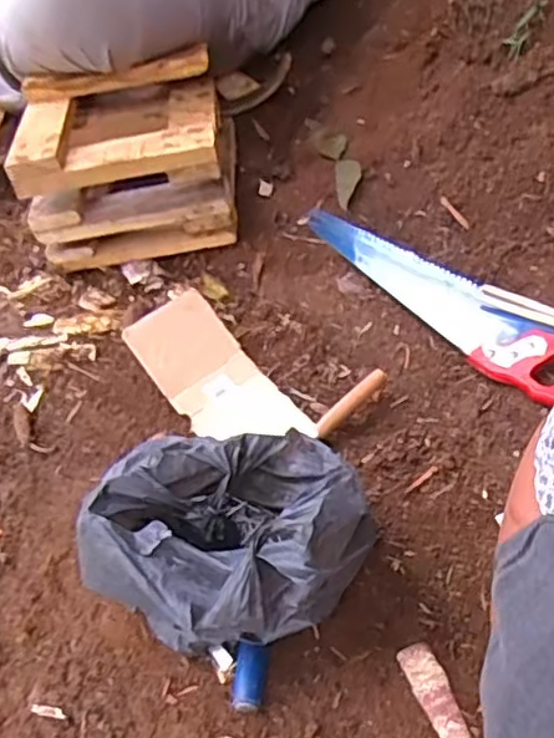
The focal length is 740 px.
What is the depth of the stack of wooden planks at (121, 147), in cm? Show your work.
Opposite edges: (4, 172), (235, 131)
Physical size ≈ 30.3 cm
Size in pixels = √((235 − 4)² + (172 − 131)²) = 235 px
Distance from the camera = focal length × physical size / size in pixels = 740 × 30.3 / 235 = 95.4 cm
